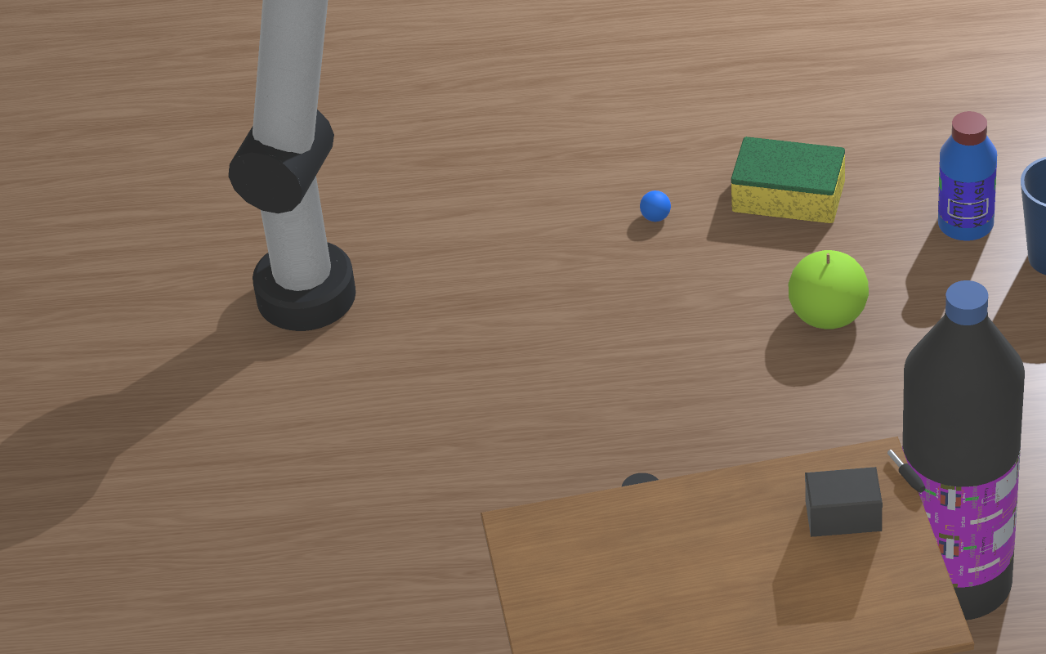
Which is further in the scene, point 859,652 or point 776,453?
point 776,453

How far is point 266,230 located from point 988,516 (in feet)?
2.259

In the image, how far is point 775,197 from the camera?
2.658m

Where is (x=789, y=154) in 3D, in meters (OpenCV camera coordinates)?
(0.238, -0.153, 2.674)

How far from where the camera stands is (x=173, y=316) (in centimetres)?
264.5

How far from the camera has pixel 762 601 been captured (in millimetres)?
1961

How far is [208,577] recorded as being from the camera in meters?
2.425

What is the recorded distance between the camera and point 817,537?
1996mm

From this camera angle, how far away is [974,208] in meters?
2.610

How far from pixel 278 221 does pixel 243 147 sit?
0.273 ft

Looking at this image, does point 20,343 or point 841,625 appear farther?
point 20,343

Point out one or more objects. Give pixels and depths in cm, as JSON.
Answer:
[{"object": "block", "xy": [843, 501], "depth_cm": 197.6}, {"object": "ball", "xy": [654, 206], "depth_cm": 266.5}]

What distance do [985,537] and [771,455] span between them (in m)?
0.255

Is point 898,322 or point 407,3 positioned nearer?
point 898,322

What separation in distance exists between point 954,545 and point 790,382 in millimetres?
301

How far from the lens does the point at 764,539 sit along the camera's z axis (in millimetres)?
1998

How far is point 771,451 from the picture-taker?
2476 mm

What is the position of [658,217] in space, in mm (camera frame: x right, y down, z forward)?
(120, -98, 2669)
